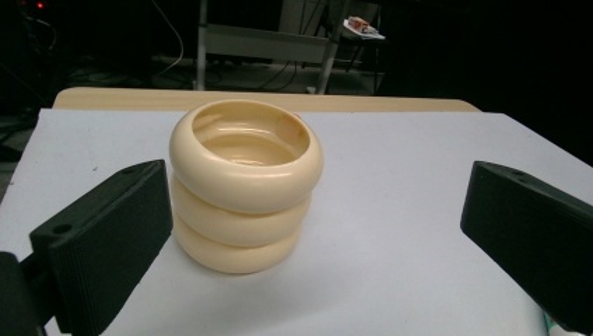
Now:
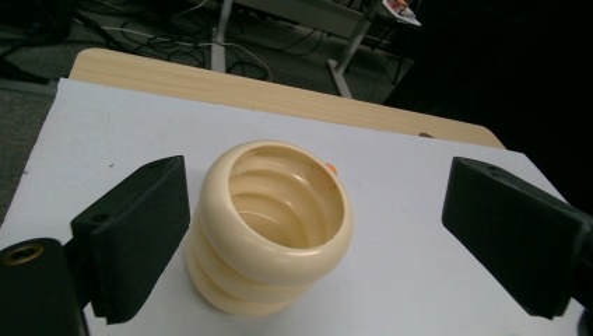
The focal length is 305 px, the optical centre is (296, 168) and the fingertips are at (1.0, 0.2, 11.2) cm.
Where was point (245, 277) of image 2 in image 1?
[229, 212]
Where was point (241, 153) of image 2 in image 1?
[202, 108]
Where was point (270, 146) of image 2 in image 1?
[232, 103]
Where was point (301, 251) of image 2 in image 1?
[271, 170]
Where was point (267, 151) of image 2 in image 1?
[233, 114]
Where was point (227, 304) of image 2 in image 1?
[220, 259]
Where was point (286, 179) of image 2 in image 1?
[257, 141]
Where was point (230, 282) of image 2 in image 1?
[214, 224]
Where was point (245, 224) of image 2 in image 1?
[213, 157]
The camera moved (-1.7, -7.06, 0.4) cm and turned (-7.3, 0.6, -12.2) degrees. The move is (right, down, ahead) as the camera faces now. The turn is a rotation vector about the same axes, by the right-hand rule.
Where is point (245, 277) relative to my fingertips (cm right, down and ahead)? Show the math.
In image 1: (229, 212)
Lens distortion: small
With the camera's turn undone = (229, 212) rotated by (7.3, -0.6, 12.2) degrees = (223, 158)
Disparity in y = 158 − 277 = -119 px
Pixels from centre = 158 − 168 = -10 px
Depth = (focal length × move down − pixels from centre × move ahead) / disparity = (305 × (-7.06) − (-10) × 0.4) / (-119) = (-2153.3 − (-4)) / (-119) = -2149.3 / (-119) = 18.1 cm
Right of the camera = (x − centre x) × depth / focal length = (245 − 296) × 18.1 / 305 = -3.0 cm
Down from the camera = (y − centre y) × depth / focal length = (277 − 168) × 18.1 / 305 = 6.5 cm
Offset = (right, down, depth) − fingertips = (-3.0, 6.5, 18.1) − (1.0, 0.2, 11.2) = (-4.0, 6.3, 6.9) cm
Between the fingers? no
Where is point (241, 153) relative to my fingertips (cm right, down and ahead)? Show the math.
In image 1: (202, 108)
Lens distortion: small
With the camera's turn undone = (202, 108) rotated by (7.3, -0.6, 12.2) degrees = (214, 46)
Disparity in y = 46 − 153 = -107 px
Pixels from centre = 46 − 168 = -122 px
Depth = (focal length × move down − pixels from centre × move ahead) / disparity = (305 × (-7.06) − (-122) × 0.4) / (-107) = (-2153.3 − (-48.8)) / (-107) = -2104.5 / (-107) = 19.7 cm
Right of the camera = (x − centre x) × depth / focal length = (241 − 296) × 19.7 / 305 = -3.6 cm
Down from the camera = (y − centre y) × depth / focal length = (153 − 168) × 19.7 / 305 = -1.0 cm
Offset = (right, down, depth) − fingertips = (-3.6, -1.0, 19.7) − (1.0, 0.2, 11.2) = (-4.6, -1.2, 8.5) cm
Between the fingers? no
